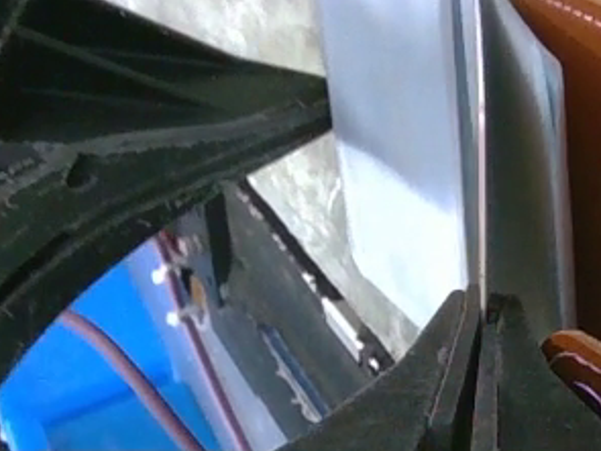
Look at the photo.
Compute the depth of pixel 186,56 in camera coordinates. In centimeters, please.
Approximately 24.3 centimeters.

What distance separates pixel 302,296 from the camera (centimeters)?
Depth: 35.1 centimeters.

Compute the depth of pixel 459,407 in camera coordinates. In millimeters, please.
Approximately 93 millimeters.

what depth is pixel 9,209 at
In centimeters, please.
I'd estimate 18.2 centimeters.

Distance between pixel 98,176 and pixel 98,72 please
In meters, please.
That's roughly 0.036 meters.

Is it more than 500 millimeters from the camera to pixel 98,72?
no

